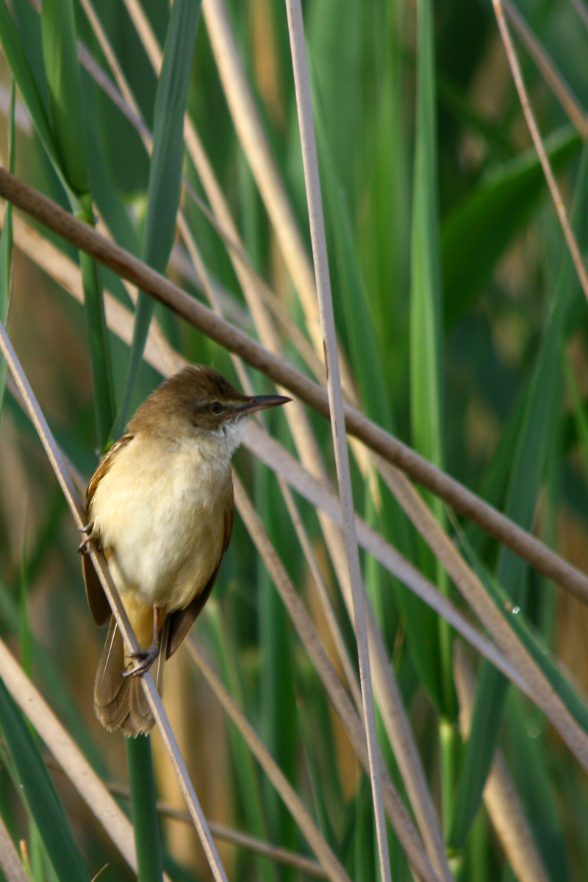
Planning a pinch grasp on the small brown bird located at x=162, y=525: how wide is it? No need to be exact. Don't use digits. seven centimetres
How far are the small brown bird located at x=162, y=525 and the dry reed stem located at x=335, y=407 from each other? No need to be exact. Don't use digits. fourteen centimetres
Who's closer to the camera, the dry reed stem located at x=335, y=407 or the small brown bird located at x=162, y=525? the dry reed stem
